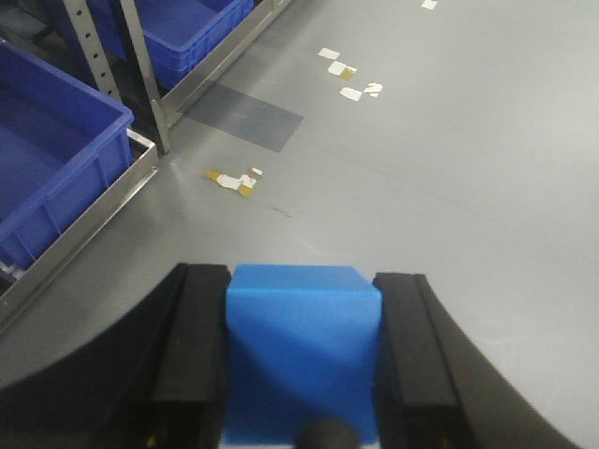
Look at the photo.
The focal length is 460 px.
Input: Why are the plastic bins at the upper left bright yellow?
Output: The bins at the upper left are actually blue, not yellow.
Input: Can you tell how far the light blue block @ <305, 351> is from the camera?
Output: 0.13 meters
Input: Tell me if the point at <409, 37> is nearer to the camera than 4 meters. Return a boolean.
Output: True
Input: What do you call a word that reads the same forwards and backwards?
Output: A palindrome
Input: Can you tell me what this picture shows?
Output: A dark gripper holds a blue block above a smooth grey surface with a few pale and yellowish patches, with plastic bins and a metal frame at the upper left.
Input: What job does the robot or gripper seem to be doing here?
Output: Picking up or moving a block
